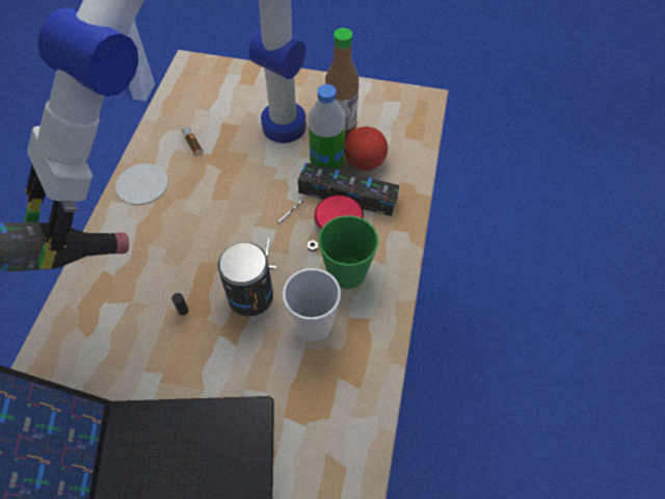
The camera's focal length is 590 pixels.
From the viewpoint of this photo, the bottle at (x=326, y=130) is 99 cm away.
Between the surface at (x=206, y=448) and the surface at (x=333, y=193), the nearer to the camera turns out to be the surface at (x=206, y=448).
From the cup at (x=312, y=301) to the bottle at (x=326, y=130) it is 29 cm.
